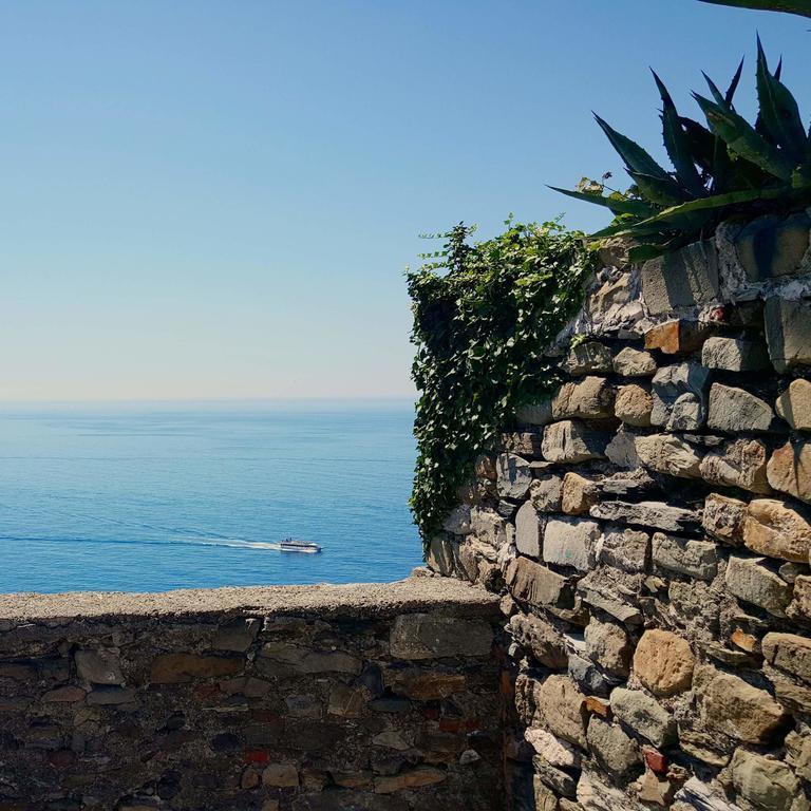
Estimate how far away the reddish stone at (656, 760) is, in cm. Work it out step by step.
Edge pixels: (642, 752), (667, 770)
Actual size ≈ 10.4 cm
Apparent size = √((667 - 642)² + (770 - 752)²) = 31 px
Focal length ≈ 870 px
Distance = focal length × actual size / apparent size = 870 × 10.4 / 31 = 291.9 cm
